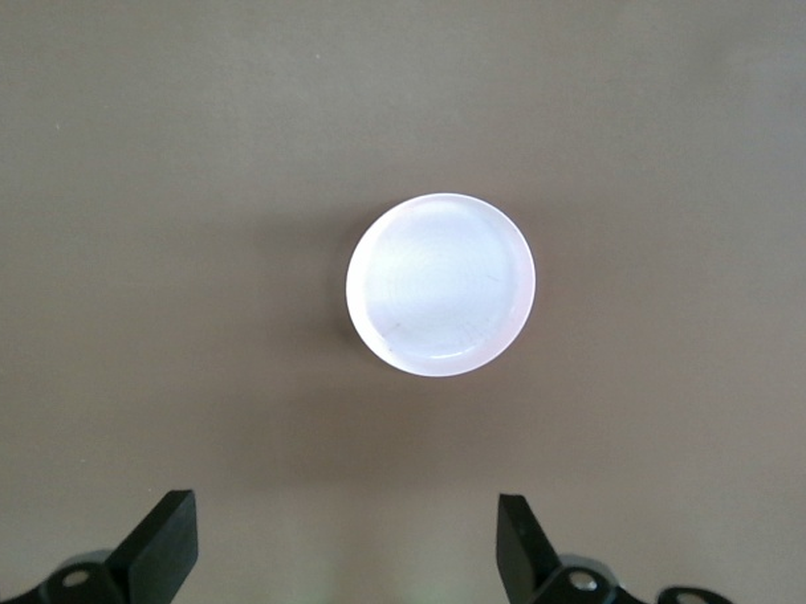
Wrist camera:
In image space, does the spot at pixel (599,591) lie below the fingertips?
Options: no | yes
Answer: yes
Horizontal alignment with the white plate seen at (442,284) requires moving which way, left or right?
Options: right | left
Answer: right
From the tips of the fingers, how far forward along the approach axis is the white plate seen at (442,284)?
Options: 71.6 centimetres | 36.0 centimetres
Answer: 36.0 centimetres
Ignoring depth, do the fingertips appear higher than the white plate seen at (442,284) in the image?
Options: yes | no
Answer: no
